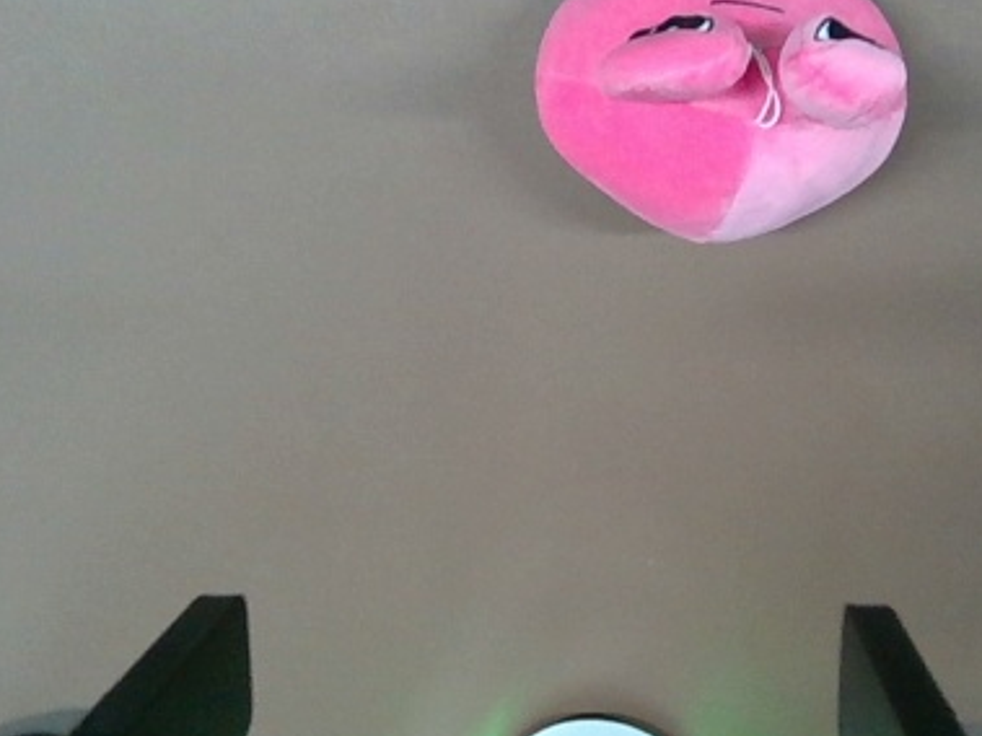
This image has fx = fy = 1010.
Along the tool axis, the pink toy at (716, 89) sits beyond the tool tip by 0.26 metres.
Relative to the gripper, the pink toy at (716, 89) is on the right.
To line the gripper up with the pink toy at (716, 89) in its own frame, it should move 0.05 metres right and 0.12 metres up.
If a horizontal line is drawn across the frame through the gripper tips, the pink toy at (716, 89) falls above it.
